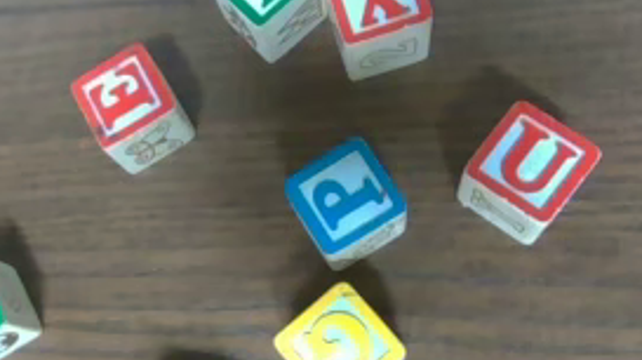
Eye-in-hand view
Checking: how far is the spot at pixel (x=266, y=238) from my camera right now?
approximately 0.275m

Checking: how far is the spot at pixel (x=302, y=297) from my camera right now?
approximately 0.268m

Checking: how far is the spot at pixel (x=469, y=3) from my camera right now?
approximately 0.294m

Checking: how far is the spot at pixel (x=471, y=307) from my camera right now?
approximately 0.263m

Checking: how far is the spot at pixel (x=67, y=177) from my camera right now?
approximately 0.288m

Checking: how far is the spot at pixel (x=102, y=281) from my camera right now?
approximately 0.275m

